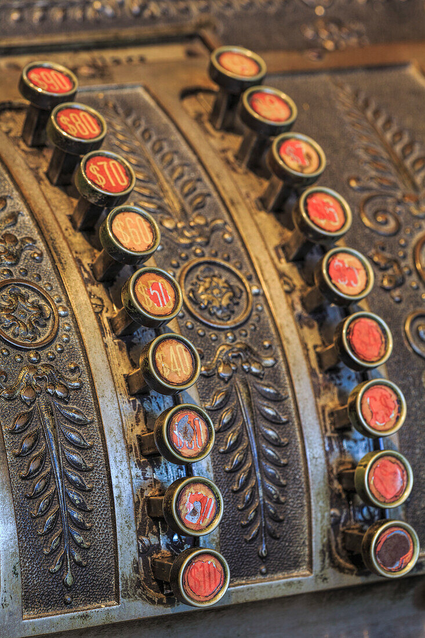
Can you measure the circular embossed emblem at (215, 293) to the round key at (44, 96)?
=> 9.2 centimetres
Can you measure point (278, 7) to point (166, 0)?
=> 5.2 centimetres
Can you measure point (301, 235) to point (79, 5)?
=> 14.4 centimetres
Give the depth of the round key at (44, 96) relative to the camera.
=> 35.6 centimetres
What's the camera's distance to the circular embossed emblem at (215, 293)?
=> 36.0 centimetres
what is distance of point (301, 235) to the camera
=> 36.7 centimetres
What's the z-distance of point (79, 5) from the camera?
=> 42.0 centimetres
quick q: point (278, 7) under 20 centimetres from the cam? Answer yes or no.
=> No
